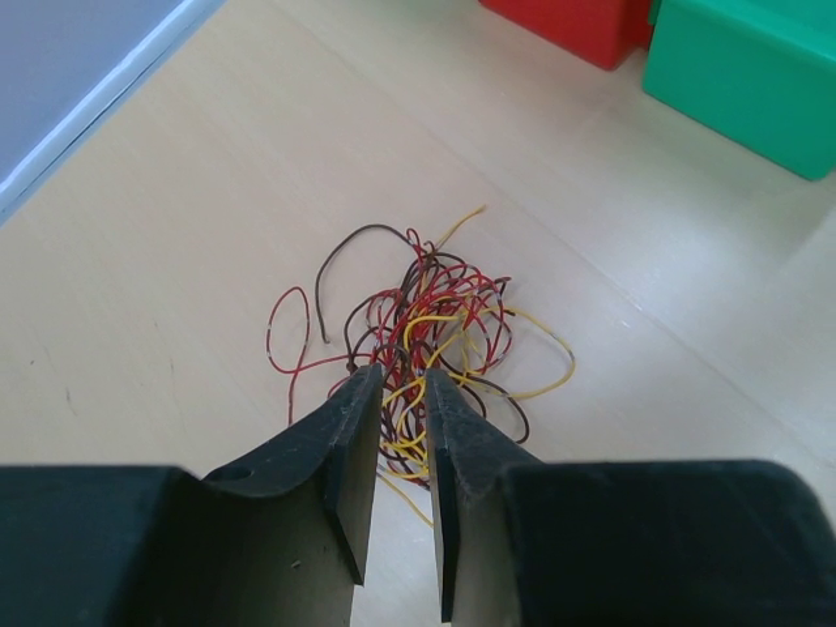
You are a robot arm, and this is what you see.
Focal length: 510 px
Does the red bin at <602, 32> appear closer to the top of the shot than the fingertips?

yes

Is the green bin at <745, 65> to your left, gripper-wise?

no

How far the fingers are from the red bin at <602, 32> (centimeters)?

22.7 cm

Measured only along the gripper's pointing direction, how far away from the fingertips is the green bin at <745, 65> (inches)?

5.6 in

